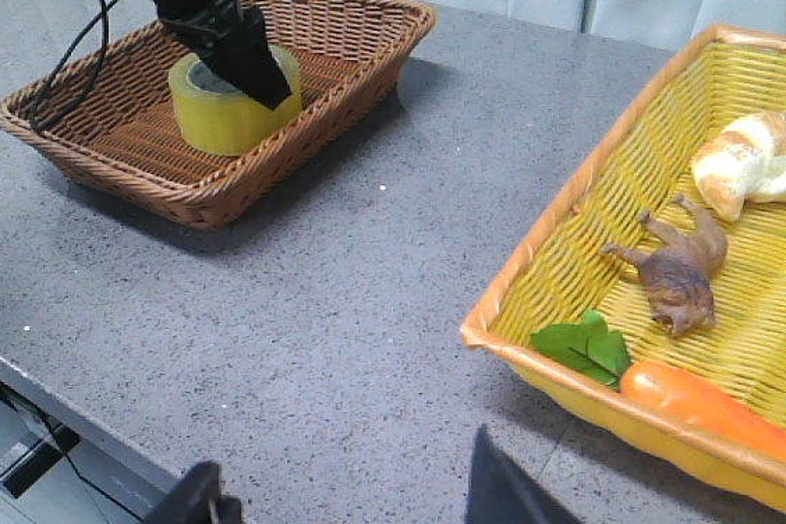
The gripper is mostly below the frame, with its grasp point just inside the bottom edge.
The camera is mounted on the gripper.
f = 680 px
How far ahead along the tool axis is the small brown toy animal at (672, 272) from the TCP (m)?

around 0.299 m

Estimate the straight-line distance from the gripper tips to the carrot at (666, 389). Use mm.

around 282 mm

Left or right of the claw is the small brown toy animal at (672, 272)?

right

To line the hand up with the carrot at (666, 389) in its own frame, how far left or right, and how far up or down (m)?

0.161 m to the right and 0.084 m down

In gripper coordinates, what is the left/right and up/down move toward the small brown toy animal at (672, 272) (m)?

0.195 m to the right and 0.048 m down

